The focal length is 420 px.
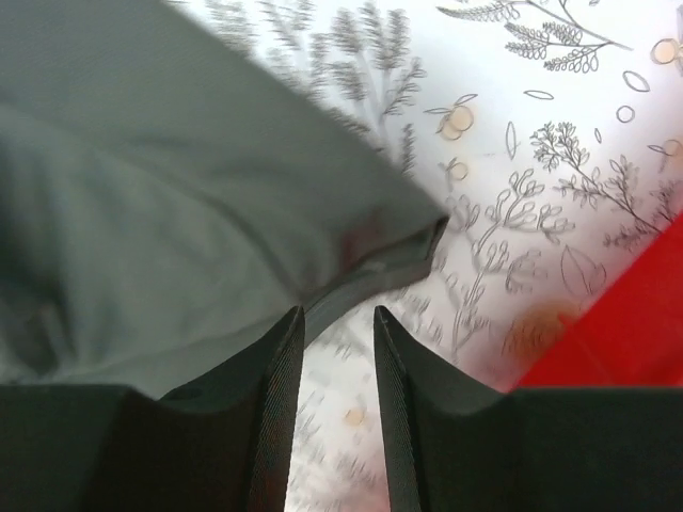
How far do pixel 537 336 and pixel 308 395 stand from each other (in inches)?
4.51

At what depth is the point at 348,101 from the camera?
16.4 cm

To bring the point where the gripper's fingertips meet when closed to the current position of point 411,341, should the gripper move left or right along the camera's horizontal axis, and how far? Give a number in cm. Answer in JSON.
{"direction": "right", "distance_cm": 1.9}

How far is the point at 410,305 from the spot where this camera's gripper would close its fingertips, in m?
0.054

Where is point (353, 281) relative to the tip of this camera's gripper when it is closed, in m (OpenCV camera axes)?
(0.007, -0.010, 0.034)

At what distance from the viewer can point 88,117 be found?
175 mm

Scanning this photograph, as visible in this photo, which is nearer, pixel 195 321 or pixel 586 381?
pixel 586 381

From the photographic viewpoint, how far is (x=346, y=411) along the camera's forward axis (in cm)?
21.7

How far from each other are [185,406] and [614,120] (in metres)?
0.179

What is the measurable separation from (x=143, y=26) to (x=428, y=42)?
0.110 meters

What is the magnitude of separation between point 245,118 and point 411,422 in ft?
0.465

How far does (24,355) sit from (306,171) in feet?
0.531

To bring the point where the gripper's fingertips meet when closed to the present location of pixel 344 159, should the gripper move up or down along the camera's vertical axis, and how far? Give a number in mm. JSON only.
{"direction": "up", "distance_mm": 60}

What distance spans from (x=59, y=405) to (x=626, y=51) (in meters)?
0.191

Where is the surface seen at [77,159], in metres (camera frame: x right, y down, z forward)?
(-0.115, -0.044, 0.181)

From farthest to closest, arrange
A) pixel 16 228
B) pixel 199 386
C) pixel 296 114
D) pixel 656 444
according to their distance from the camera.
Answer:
1. pixel 16 228
2. pixel 296 114
3. pixel 199 386
4. pixel 656 444

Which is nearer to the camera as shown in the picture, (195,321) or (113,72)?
(113,72)

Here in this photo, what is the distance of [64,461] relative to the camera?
0.030 m

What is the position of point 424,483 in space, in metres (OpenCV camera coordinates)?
(0.012, 0.034, 0.063)

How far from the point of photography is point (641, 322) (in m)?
0.140

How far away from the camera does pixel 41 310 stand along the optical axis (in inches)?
7.92

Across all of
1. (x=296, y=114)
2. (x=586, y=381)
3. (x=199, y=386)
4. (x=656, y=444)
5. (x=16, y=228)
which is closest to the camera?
(x=656, y=444)

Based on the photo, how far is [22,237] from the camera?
193 mm

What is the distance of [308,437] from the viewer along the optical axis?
225mm

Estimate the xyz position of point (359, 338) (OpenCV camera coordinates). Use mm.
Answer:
(8, 37, 201)

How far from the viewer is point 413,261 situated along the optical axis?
0.178m
